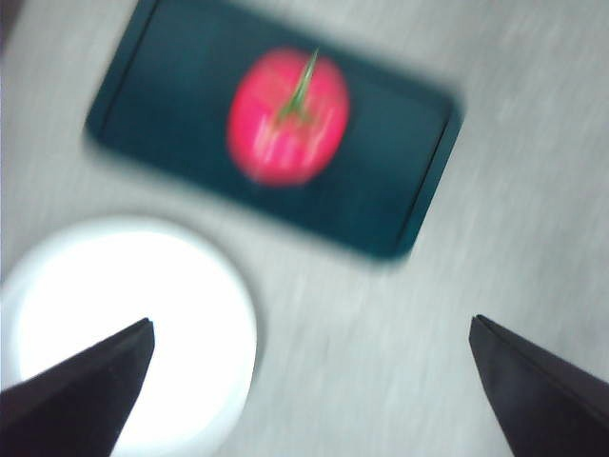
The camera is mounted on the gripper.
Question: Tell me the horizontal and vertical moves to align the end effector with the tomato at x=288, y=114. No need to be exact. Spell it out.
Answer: left: two centimetres, up: four centimetres

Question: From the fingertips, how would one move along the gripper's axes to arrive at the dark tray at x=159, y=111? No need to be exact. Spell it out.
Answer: left: twelve centimetres, up: four centimetres, forward: twenty-three centimetres

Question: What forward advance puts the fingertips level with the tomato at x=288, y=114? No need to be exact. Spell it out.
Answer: eighteen centimetres

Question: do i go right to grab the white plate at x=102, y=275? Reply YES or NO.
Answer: NO

